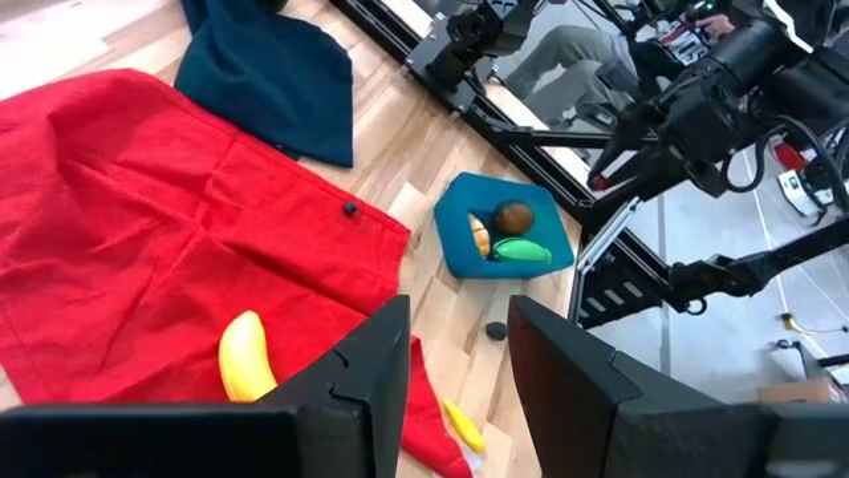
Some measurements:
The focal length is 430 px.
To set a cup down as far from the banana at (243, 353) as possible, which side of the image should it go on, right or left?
Right.
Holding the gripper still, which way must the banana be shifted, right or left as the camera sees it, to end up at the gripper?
Right.
